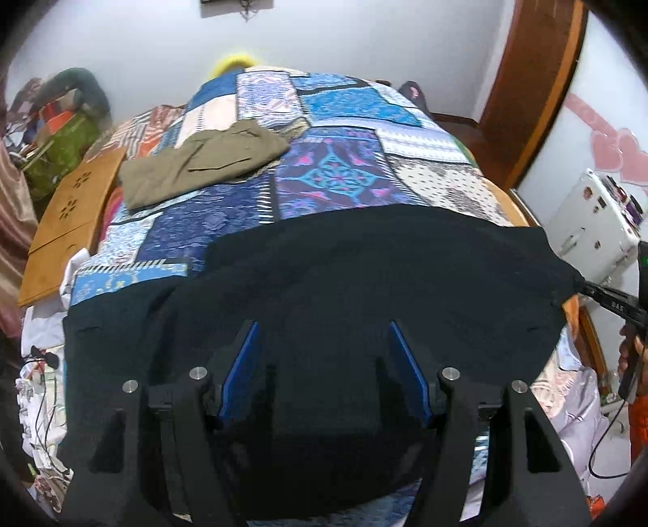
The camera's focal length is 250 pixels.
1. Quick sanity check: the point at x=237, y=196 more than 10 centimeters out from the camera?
Yes
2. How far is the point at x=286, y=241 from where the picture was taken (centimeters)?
22.9
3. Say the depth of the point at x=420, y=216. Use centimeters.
24.9
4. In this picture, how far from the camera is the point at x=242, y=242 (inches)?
9.3
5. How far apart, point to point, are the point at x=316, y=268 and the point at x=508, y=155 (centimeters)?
227.3
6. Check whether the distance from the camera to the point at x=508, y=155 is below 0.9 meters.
No
